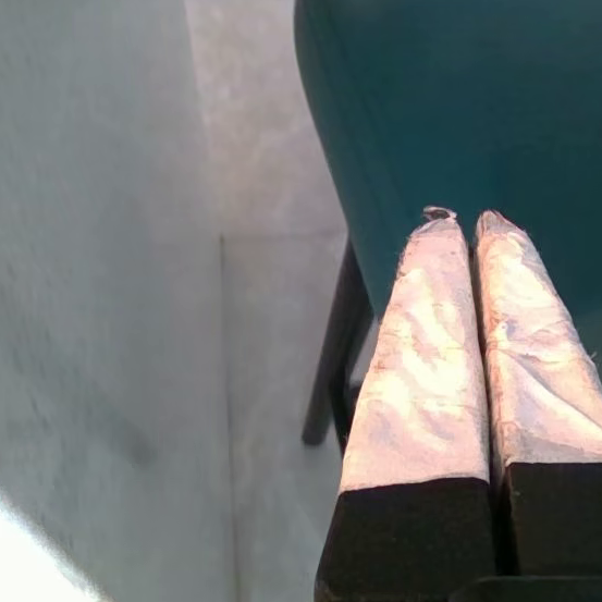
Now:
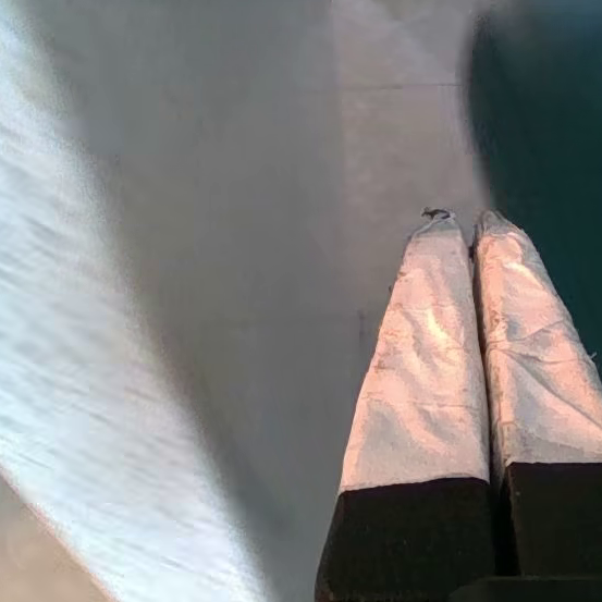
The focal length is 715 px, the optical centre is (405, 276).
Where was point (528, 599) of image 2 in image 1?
on the gripper
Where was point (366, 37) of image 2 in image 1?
out of view
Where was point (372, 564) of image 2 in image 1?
on the gripper
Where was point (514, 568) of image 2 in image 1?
on the gripper
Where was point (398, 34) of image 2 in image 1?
out of view
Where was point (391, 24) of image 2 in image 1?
out of view
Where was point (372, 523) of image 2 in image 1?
on the gripper
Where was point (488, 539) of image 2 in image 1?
on the gripper
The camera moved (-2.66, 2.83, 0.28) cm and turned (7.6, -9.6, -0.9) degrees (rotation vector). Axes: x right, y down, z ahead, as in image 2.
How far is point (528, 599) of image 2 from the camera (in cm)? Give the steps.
In image 1: it moves with the camera, so can't triangulate
Estimated depth ≈ 6.5 cm
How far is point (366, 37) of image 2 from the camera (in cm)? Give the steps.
In image 1: out of view, so can't triangulate
Estimated depth ≈ 162.7 cm
